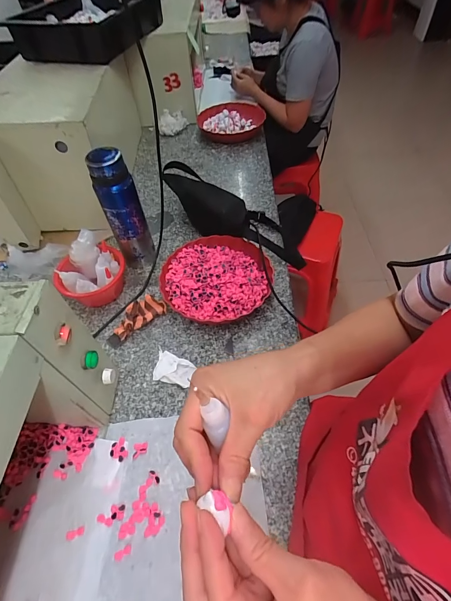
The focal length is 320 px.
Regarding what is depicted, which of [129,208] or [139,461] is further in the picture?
[129,208]

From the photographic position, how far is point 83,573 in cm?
44.2

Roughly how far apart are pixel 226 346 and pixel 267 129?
989mm

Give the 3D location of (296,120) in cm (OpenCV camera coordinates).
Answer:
(27.9, -70.4, 126.2)

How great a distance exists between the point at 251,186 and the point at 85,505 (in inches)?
34.31

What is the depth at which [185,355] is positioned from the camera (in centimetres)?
64.8

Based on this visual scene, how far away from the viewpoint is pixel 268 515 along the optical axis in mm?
479

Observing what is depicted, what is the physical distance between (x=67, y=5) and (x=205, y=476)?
1.400m

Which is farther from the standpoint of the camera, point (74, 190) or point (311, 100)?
point (311, 100)

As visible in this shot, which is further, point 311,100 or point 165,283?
point 311,100

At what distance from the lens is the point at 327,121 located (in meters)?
1.359

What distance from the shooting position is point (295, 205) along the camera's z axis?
1.161 metres

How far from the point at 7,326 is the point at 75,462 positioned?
281 millimetres

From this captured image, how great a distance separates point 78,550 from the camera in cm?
45.6

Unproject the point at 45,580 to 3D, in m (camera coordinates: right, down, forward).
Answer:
(-0.242, 0.376, 0.433)

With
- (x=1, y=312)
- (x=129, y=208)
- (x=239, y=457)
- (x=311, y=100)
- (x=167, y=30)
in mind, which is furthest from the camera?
(x=311, y=100)

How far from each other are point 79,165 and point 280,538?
0.843 meters

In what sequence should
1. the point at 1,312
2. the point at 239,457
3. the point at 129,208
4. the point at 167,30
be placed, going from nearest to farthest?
the point at 239,457 < the point at 1,312 < the point at 129,208 < the point at 167,30

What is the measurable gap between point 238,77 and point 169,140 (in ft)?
1.293

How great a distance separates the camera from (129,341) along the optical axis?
0.676 m

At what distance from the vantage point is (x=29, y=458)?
0.524 meters

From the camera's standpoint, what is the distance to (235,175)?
1.024 meters

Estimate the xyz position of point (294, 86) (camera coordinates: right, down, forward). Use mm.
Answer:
(250, -773, 1166)
